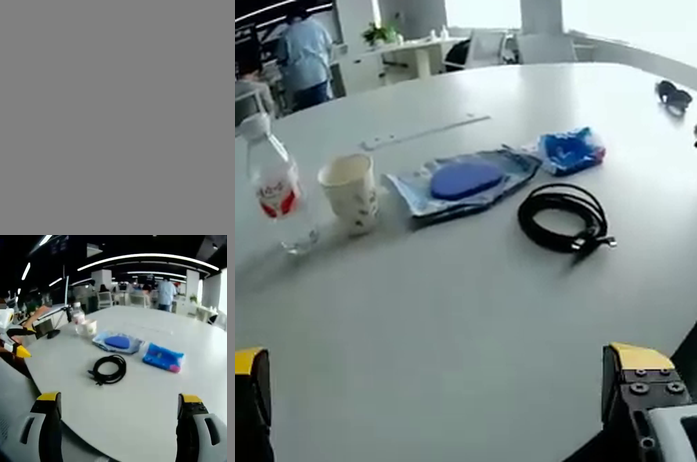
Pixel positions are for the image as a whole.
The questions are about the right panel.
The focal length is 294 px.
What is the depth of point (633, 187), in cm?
37.1
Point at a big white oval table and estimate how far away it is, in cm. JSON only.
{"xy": [412, 331], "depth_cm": 24.9}
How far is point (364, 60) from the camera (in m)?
2.742
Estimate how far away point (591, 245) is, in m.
0.285
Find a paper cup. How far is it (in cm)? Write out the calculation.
Position in the image: (353, 192)
Opposite edges: (328, 198), (376, 191)
Span in the image = √((376 − 328)² + (198 − 191)²) = 49 px
Real span ≈ 5.6 cm
Distance = focal length × real span ÷ span in the image = 294 × 5.6 ÷ 49 = 33.6 cm
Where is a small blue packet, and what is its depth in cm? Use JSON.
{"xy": [566, 149], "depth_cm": 44.7}
